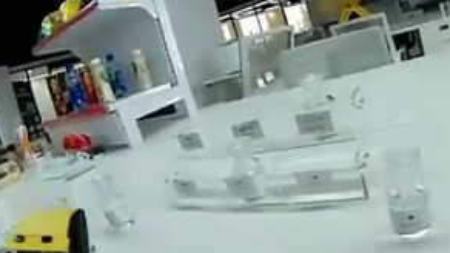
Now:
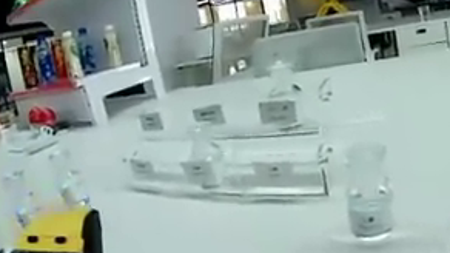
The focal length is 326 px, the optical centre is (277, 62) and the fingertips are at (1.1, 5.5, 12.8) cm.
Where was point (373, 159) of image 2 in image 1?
[409, 160]
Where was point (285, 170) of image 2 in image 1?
[326, 177]
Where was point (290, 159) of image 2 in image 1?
[329, 167]
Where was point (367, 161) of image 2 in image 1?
[404, 162]
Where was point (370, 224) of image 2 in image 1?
[410, 222]
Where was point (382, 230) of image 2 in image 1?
[422, 227]
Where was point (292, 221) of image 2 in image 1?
[334, 225]
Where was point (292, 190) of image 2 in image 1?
[333, 196]
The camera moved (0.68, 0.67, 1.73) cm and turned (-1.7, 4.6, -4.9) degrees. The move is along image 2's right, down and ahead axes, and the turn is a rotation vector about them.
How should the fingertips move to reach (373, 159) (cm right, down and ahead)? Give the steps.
Same point in image 1: (409, 160)
Lens distortion: too large to triangulate
Estimated depth ≈ 26.2 cm
Right of the camera ≈ 8.2 cm
Down from the camera ≈ 8.3 cm
From the fingertips = (right, down, depth) − fingertips = (8.2, 8.3, 26.2) − (1.1, 5.5, 12.8) = (7.1, 2.8, 13.4) cm
Would the fingertips close on that exact spot? no
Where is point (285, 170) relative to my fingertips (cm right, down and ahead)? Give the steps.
Same point in image 1: (326, 177)
Lens distortion: small
Without the rotation = (326, 177) rotated by (1.7, -4.6, 4.9) degrees = (290, 168)
Shift in x = 290 − 285 = 5 px, too small to triangulate
Estimated depth ≈ 37.9 cm
Right of the camera ≈ 1.0 cm
Down from the camera ≈ 13.1 cm
From the fingertips = (right, down, depth) − fingertips = (1.0, 13.1, 37.9) − (1.1, 5.5, 12.8) = (-0.1, 7.6, 25.1) cm
Would the fingertips close on that exact spot? no
